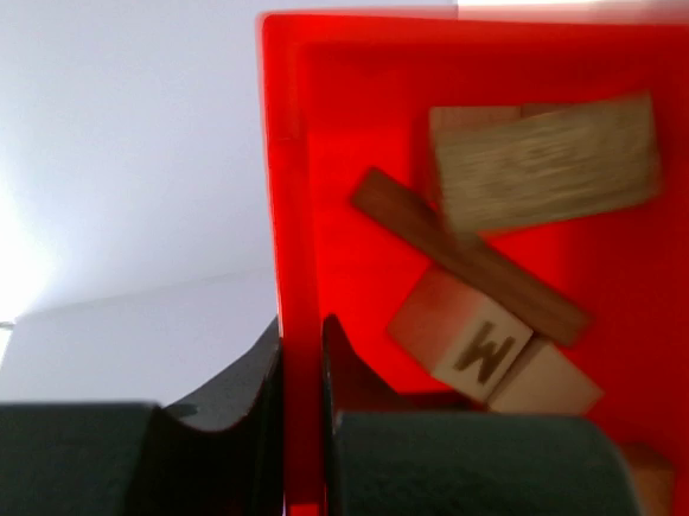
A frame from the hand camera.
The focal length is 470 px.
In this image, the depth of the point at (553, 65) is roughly 14.6 cm.
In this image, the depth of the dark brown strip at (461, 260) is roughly 18.1 cm.
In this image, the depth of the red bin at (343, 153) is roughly 18.4 cm.
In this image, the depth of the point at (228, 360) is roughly 72.8 cm.
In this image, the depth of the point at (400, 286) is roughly 19.0 cm.
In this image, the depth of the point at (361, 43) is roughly 12.3 cm.
